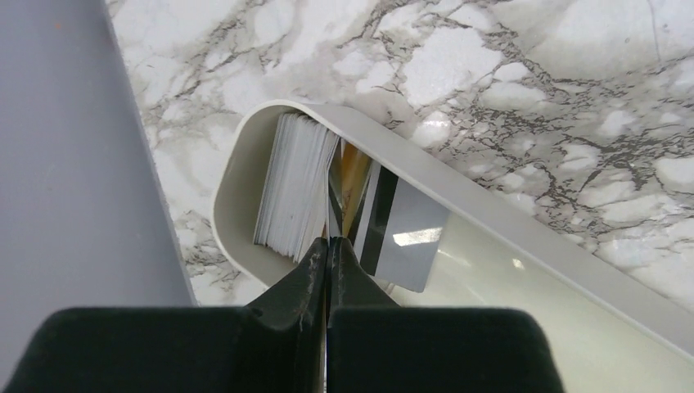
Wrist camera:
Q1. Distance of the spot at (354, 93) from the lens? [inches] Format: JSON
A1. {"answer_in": 9.4}

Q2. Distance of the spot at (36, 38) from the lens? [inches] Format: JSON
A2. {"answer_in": 11.5}

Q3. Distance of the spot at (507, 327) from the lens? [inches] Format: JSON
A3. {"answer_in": 1.3}

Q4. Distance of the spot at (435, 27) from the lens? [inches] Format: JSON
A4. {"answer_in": 8.3}

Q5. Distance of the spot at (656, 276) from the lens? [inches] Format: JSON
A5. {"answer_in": 7.8}

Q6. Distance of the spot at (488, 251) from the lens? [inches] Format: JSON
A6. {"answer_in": 9.0}

